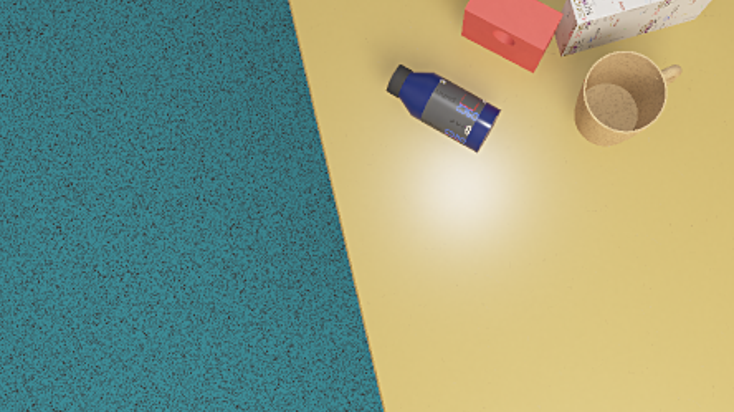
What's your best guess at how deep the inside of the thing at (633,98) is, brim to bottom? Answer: roughly 0.075 meters
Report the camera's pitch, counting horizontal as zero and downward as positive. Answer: roughly 80 degrees
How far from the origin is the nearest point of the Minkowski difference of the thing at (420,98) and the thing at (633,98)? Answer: roughly 0.072 meters
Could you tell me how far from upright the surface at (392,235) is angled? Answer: roughly 90 degrees
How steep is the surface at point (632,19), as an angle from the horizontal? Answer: roughly 90 degrees
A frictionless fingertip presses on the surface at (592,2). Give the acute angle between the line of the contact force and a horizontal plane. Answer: roughly 90 degrees
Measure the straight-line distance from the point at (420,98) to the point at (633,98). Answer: roughly 0.216 meters
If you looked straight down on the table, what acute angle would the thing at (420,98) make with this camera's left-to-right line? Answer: roughly 30 degrees
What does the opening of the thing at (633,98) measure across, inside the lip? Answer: roughly 0.073 meters
